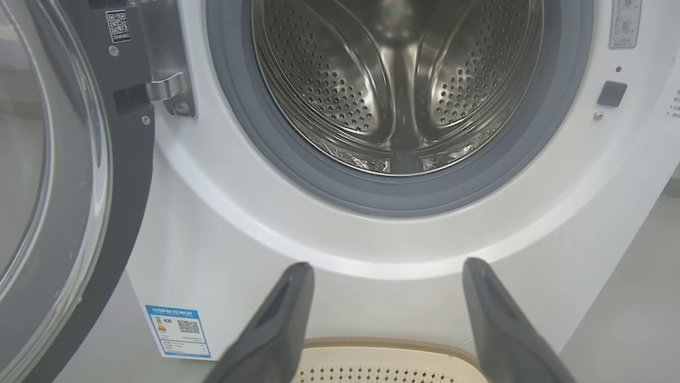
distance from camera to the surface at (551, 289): 43.5cm
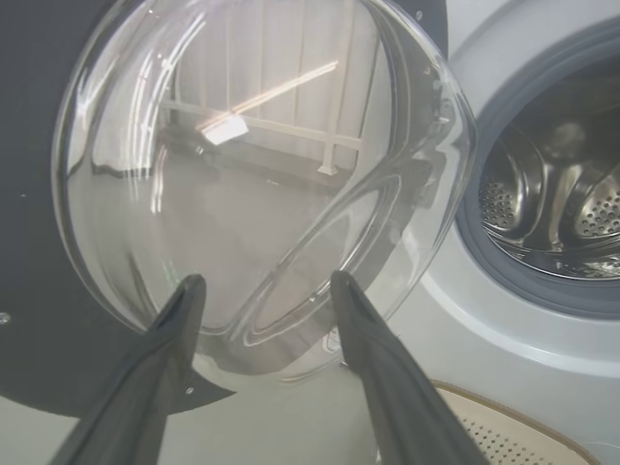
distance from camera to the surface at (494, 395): 52.0cm
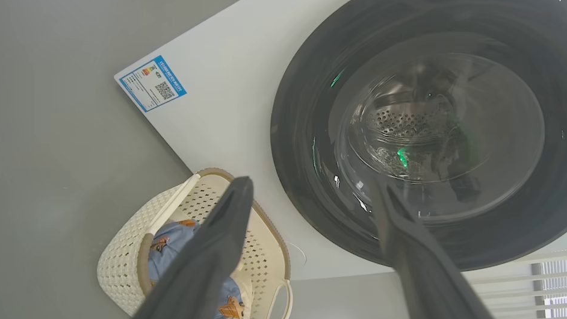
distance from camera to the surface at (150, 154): 56.1cm
